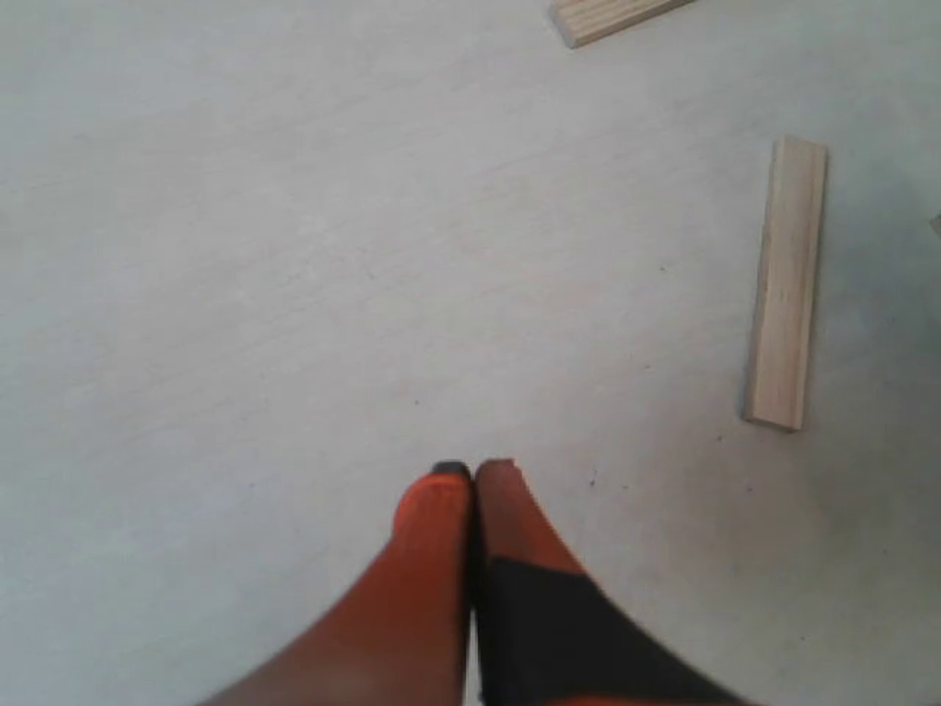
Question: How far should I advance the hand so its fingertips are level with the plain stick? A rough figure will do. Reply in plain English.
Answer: About 13cm along the axis.

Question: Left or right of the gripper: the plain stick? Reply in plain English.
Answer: Right for the plain stick.

